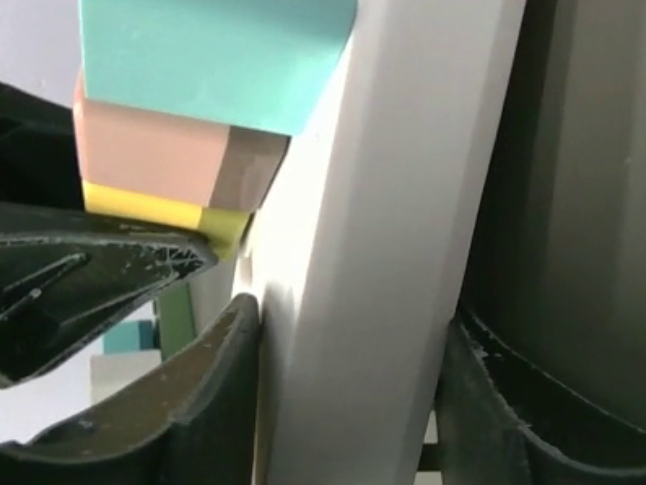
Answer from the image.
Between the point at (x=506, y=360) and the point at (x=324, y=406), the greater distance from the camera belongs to the point at (x=324, y=406).
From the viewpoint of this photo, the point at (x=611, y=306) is 10cm away.
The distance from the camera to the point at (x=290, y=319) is 12cm.
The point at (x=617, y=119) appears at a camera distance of 10cm.
